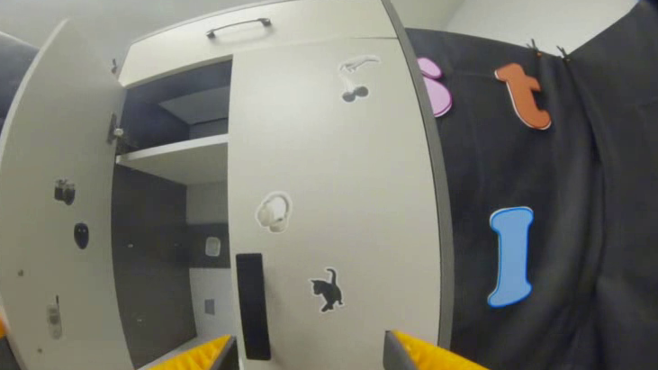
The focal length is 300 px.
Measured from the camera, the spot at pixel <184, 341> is 51 cm away.
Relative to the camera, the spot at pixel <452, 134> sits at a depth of 73 cm.
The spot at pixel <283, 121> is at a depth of 38 cm.
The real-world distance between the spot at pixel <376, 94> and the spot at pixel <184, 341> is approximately 68 cm.
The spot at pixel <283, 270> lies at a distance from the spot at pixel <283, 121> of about 22 cm.
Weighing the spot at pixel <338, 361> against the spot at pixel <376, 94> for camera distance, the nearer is the spot at pixel <338, 361>.
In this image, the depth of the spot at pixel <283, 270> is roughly 34 cm.
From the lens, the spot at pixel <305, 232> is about 34 cm away.
